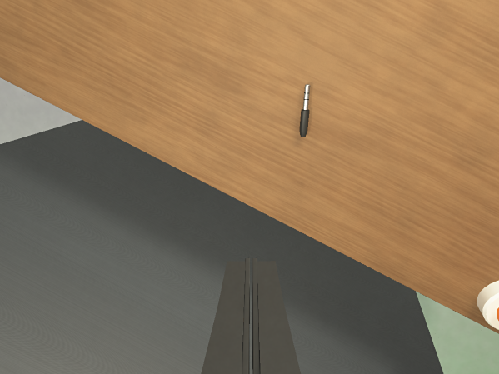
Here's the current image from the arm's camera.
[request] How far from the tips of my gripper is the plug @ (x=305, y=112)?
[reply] approximately 10.3 inches
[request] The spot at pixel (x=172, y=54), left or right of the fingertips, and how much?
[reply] left 4.0 inches
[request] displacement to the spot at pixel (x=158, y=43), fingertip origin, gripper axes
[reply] left 4.7 inches, up 4.0 inches, forward 12.1 inches
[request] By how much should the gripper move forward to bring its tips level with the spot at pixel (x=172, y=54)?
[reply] approximately 12.0 inches
